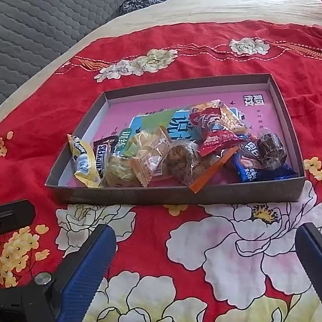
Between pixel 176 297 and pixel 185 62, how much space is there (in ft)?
1.43

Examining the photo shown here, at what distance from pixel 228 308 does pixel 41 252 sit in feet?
0.70

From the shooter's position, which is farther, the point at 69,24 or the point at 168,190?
the point at 69,24

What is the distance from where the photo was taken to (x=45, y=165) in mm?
377

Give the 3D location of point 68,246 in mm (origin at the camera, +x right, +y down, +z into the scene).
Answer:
(-107, 94, 251)

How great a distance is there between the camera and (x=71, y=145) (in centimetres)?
31.9

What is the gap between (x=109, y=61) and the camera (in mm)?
614

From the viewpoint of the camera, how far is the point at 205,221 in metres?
0.23

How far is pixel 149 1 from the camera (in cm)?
113.9

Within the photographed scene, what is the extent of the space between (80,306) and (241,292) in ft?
0.47

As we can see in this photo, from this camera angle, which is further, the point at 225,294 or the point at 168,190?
the point at 168,190

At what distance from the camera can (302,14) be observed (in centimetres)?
65.0

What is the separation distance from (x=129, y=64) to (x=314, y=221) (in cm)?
52.5

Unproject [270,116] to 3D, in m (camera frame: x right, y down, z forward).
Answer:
(0.153, -0.064, 0.319)

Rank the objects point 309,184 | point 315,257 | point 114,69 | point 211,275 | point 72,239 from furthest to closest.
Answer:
point 114,69, point 72,239, point 309,184, point 211,275, point 315,257

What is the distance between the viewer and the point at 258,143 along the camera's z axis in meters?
0.23

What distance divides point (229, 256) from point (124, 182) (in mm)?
138

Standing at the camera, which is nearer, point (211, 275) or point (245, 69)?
point (211, 275)

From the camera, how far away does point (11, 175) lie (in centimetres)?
36.3

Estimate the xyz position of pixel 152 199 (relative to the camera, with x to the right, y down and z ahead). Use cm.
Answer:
(-1.0, 3.9, 25.3)

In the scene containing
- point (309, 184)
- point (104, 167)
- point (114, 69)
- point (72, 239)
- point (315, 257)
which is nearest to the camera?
point (315, 257)

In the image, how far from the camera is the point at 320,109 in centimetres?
28.7

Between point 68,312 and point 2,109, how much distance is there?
74.2cm
